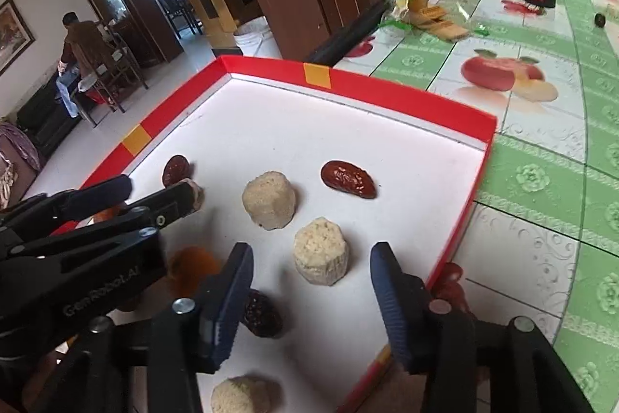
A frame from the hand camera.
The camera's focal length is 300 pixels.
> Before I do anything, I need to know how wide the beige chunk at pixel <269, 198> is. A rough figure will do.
My estimate is 3 cm.
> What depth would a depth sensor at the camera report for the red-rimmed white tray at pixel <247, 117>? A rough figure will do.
Close to 24 cm.
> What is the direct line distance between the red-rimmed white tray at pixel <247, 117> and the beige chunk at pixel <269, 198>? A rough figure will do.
It comes to 11 cm.
